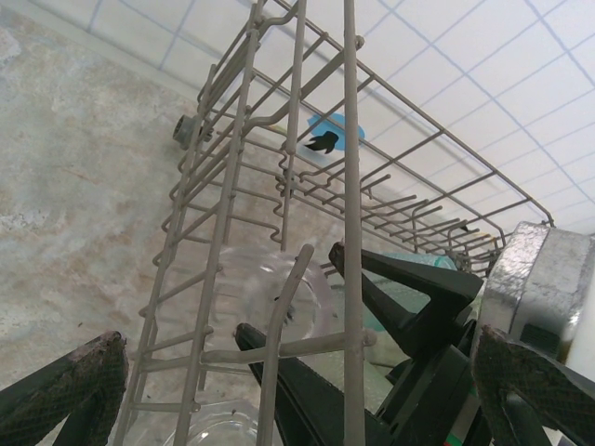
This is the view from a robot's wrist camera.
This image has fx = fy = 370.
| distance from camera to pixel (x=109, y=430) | 0.087 m |
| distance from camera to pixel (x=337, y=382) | 0.261 m |
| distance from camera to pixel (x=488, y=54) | 0.397 m |
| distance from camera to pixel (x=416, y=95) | 0.449 m |
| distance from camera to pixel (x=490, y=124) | 0.490 m |
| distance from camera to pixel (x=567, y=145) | 0.523 m |
